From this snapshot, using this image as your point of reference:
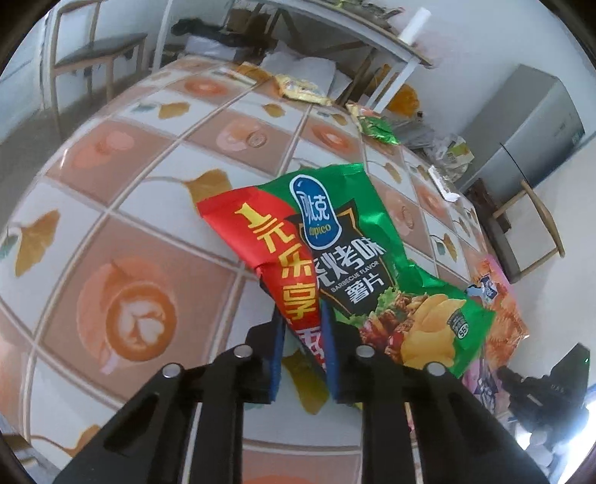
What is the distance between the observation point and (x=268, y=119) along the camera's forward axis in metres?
0.26

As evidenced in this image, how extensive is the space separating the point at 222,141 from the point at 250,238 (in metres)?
0.13

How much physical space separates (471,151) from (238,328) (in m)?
2.05

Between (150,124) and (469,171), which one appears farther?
(469,171)

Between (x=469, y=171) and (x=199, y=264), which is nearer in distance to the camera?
(x=199, y=264)

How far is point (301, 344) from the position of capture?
0.413 feet

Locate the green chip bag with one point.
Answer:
(375, 262)

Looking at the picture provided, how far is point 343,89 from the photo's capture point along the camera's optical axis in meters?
1.16

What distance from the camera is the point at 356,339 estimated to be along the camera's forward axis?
0.281 feet

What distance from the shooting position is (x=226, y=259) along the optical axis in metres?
0.14

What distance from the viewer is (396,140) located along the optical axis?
35.7 centimetres

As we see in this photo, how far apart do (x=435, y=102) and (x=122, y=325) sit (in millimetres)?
2232

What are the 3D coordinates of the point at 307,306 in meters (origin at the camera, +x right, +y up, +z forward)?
(0.005, -0.033, 0.116)

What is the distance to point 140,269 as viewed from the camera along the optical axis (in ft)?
0.36

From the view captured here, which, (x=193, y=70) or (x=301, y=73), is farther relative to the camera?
(x=301, y=73)

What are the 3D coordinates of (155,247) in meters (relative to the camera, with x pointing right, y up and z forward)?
(-0.084, -0.003, 0.120)

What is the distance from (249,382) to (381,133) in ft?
1.27

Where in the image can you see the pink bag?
[499,318]

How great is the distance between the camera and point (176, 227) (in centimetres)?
13.4
